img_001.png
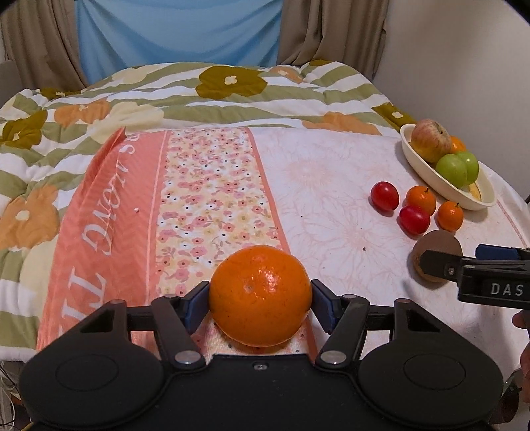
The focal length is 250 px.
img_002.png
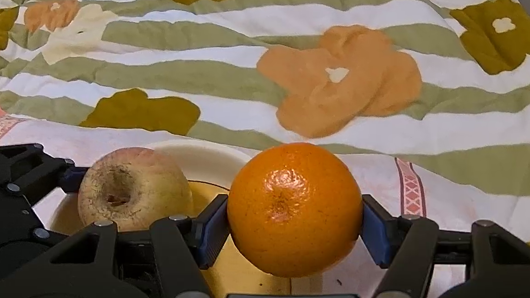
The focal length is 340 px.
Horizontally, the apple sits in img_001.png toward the right.
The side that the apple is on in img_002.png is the left.
